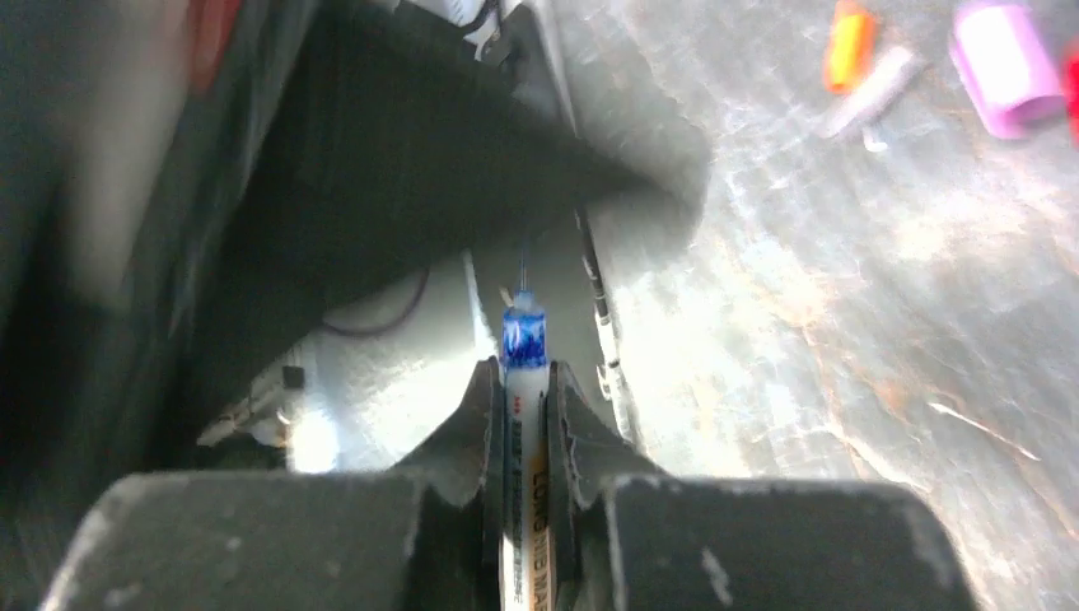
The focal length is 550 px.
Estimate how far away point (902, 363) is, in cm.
20.9
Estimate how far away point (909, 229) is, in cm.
21.1
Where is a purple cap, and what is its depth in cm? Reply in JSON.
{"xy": [1005, 66], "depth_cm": 19.1}
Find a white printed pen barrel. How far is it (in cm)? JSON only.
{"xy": [518, 323], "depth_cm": 11.5}
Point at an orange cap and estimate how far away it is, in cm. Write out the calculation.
Position in the image: (851, 26)
Edge pixels: (829, 44), (870, 52)
Size in pixels = √((870 − 829)² + (52 − 44)²) = 42 px
True size ≈ 1.7 cm
Depth = focal length × true size ÷ size in pixels = 550 × 1.7 ÷ 42 = 22.3 cm
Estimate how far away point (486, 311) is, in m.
0.41
